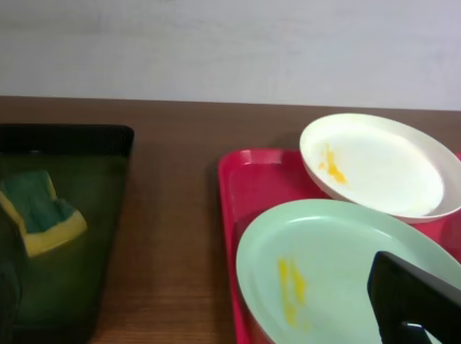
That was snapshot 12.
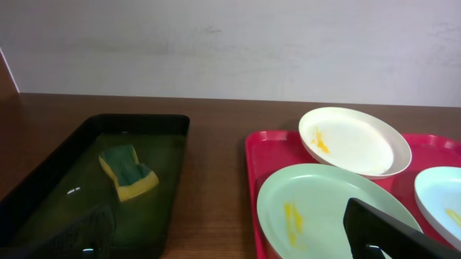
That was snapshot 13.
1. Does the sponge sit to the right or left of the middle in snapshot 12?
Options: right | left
left
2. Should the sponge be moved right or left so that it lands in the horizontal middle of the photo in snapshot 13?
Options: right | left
right
